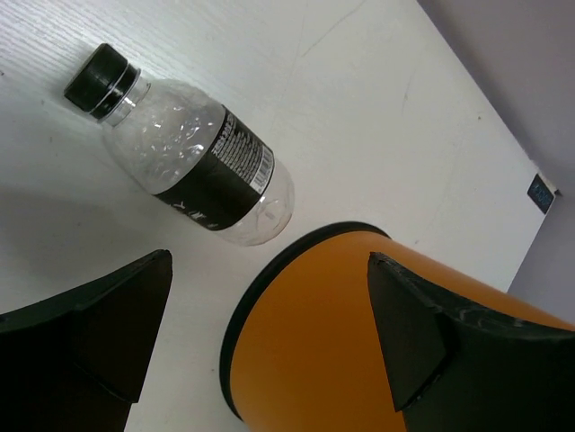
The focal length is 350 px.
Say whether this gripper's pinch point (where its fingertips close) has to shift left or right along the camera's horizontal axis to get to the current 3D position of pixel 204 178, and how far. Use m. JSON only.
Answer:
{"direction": "left", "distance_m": 0.034}

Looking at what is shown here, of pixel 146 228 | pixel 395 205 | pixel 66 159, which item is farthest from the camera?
pixel 395 205

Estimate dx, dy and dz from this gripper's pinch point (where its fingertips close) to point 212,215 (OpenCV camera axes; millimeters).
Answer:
(-33, -19, 47)

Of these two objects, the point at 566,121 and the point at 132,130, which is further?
the point at 566,121

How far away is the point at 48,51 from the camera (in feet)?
0.58

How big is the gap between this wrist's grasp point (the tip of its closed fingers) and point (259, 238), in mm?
73

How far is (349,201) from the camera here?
323 millimetres

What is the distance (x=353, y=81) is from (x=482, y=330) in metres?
0.26

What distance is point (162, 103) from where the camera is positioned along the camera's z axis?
17.0cm

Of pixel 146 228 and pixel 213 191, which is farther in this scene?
pixel 146 228

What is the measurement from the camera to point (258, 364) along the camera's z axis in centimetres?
26.2

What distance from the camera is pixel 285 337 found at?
0.25 metres

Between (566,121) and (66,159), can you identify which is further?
(566,121)

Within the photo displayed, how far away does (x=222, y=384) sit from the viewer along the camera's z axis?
12.07 inches

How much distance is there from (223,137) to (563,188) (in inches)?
24.99

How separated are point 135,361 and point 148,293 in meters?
0.02

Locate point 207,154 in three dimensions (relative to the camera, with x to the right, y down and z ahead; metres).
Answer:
(-0.036, -0.032, 0.176)

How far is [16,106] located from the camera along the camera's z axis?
17.6 cm

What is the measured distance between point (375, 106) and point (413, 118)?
0.05 metres

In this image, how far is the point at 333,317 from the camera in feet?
0.78

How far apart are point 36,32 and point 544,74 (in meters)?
0.40

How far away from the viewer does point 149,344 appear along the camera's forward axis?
126mm

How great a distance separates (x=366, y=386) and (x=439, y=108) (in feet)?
0.92

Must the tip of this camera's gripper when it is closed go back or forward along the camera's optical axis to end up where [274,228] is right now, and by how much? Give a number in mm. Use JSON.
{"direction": "forward", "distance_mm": 72}

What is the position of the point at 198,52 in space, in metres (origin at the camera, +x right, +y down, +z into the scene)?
(-0.050, -0.101, 0.213)

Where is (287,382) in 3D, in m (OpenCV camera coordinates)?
(0.005, 0.109, 0.236)

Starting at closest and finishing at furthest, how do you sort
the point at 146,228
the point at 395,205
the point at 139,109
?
1. the point at 139,109
2. the point at 146,228
3. the point at 395,205
